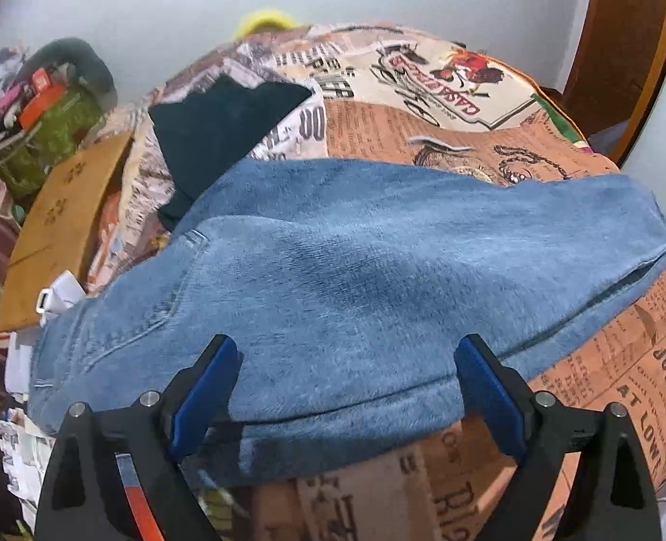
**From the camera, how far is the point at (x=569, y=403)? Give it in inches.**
3.9

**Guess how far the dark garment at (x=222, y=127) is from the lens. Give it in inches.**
16.3

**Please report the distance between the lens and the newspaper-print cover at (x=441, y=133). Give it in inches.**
14.7

